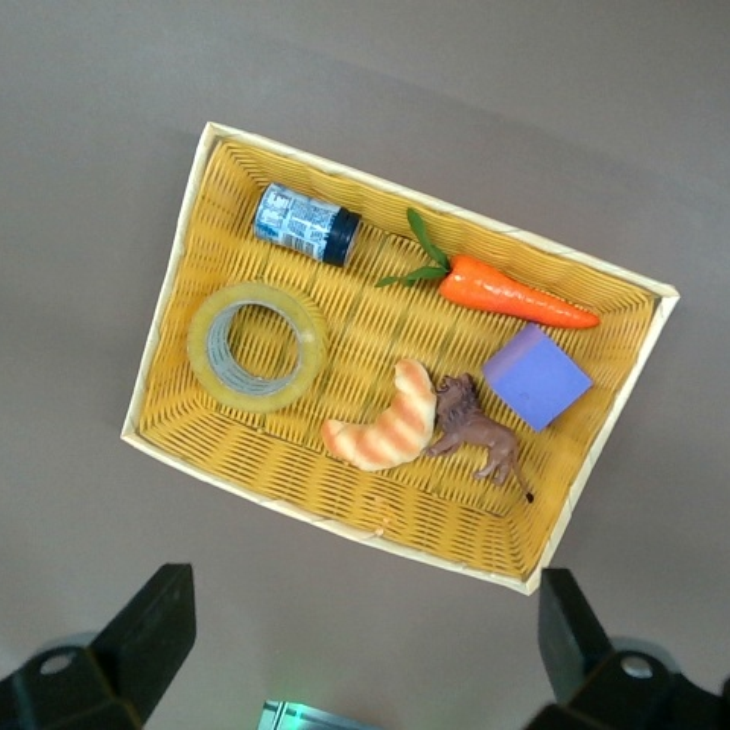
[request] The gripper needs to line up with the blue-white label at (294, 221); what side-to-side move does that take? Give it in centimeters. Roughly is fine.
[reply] 8cm to the left.
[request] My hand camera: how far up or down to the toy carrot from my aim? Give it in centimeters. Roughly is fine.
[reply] 9cm up.
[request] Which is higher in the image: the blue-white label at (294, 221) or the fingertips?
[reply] The blue-white label at (294, 221).
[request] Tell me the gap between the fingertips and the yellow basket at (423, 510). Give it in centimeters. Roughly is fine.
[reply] Around 39cm.
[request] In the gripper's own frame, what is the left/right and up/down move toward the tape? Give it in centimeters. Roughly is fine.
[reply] 14cm to the left / 1cm up.
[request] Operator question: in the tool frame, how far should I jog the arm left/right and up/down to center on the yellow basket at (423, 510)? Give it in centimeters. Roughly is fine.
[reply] 3cm to the right / 12cm down.
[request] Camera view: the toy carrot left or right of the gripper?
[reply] Right.
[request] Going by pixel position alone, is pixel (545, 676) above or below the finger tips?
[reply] Below.
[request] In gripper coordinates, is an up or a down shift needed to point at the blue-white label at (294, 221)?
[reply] Up.
